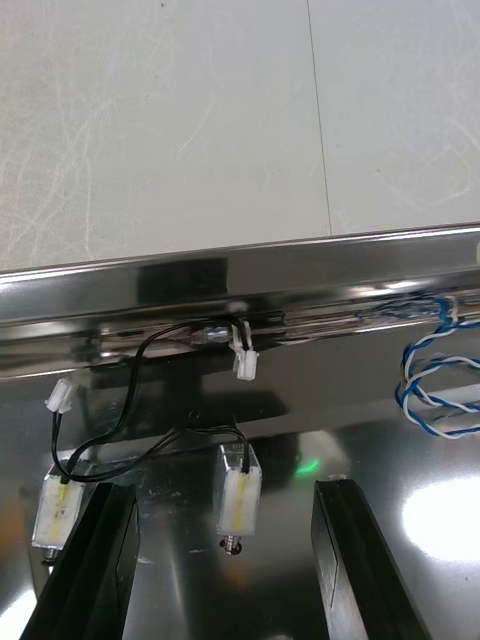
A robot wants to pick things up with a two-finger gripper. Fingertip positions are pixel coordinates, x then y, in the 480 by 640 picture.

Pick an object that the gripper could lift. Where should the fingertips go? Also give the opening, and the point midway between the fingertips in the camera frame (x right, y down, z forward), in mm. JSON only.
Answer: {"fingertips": [[182, 498], [289, 500]], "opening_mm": 34, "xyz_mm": [2, 60, 124]}

